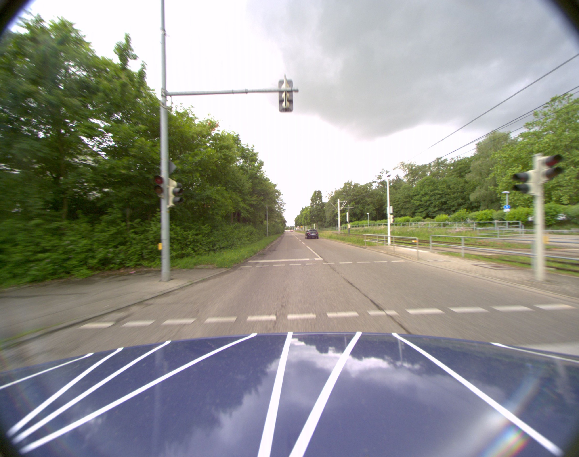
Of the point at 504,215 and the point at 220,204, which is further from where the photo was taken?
the point at 504,215

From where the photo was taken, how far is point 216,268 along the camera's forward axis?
852 cm

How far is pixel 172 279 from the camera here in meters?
7.04

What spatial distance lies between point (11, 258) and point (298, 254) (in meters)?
11.2

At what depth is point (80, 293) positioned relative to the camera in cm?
556

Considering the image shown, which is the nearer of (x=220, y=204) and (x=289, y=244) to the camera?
(x=220, y=204)

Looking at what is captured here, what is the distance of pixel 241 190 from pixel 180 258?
8007mm

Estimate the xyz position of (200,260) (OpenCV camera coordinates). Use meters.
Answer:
(-4.12, 1.37, 9.25)

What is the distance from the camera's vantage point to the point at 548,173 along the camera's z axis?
466 cm

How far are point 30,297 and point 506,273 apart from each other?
13.9 meters

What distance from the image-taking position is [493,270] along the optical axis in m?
7.16

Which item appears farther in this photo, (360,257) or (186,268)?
(360,257)

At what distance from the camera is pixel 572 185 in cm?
2716

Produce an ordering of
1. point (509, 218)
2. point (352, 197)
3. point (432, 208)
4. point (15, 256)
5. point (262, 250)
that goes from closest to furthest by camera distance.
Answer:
point (15, 256) < point (262, 250) < point (509, 218) < point (432, 208) < point (352, 197)

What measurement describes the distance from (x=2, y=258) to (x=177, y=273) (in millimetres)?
4475

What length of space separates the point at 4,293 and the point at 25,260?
94 centimetres

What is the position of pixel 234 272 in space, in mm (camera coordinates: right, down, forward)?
(-2255, 1680, 8176)

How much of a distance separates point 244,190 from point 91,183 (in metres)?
10.00

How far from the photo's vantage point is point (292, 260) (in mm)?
11153

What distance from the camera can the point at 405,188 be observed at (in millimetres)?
68547

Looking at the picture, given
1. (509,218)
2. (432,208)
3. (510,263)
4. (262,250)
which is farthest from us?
(432,208)

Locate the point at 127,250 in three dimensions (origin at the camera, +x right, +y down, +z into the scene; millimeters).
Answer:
(-7001, 821, 8711)

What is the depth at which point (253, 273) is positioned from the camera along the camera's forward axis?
795cm
